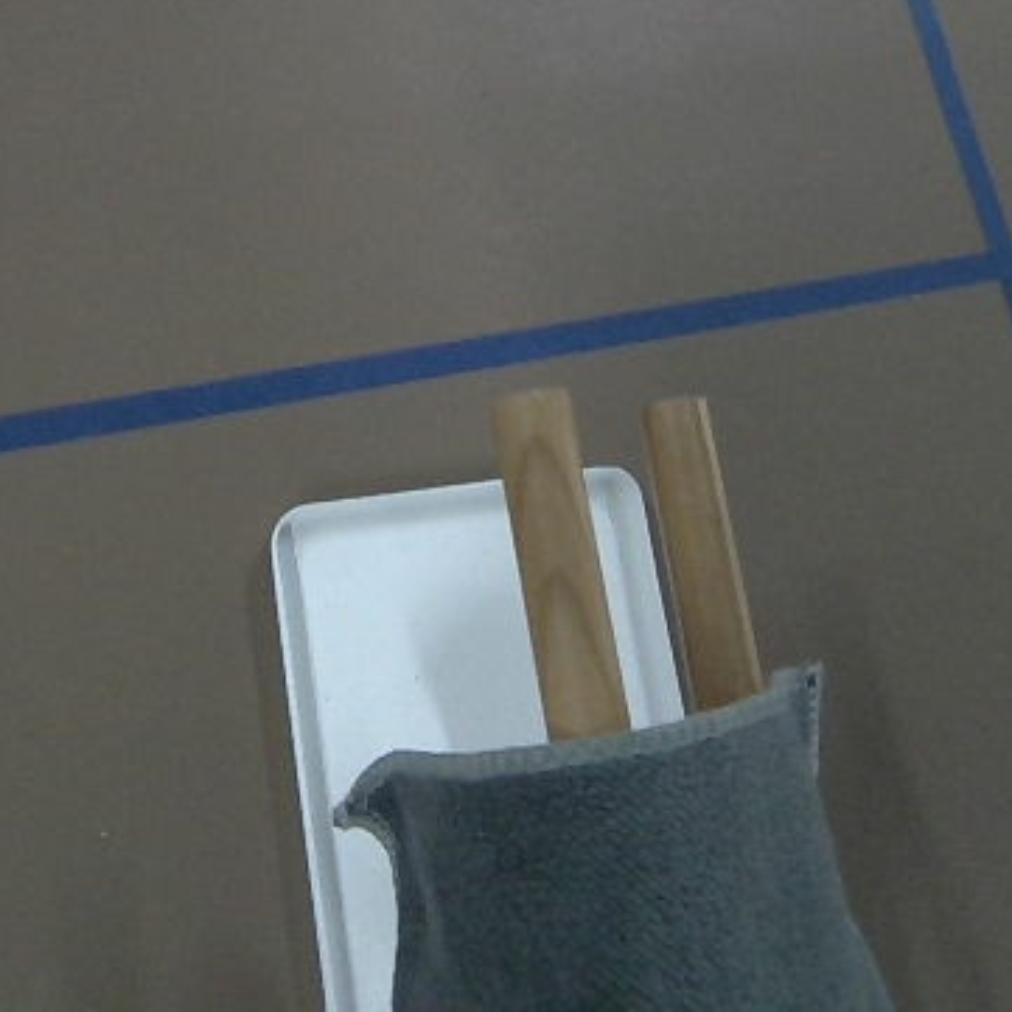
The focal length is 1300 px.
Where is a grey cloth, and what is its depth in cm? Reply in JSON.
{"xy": [646, 870], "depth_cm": 21.7}
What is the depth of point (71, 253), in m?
0.36
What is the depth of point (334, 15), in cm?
39.9
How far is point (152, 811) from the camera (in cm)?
32.9
